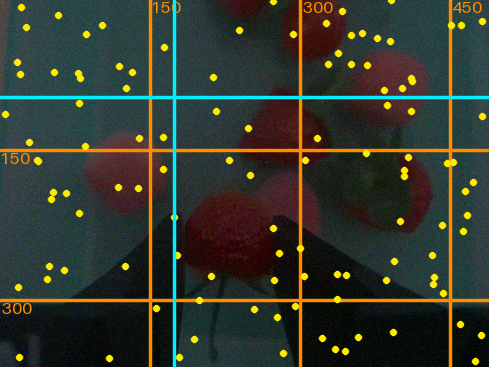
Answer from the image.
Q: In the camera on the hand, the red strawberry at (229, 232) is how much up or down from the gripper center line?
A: Up by 11 mm.
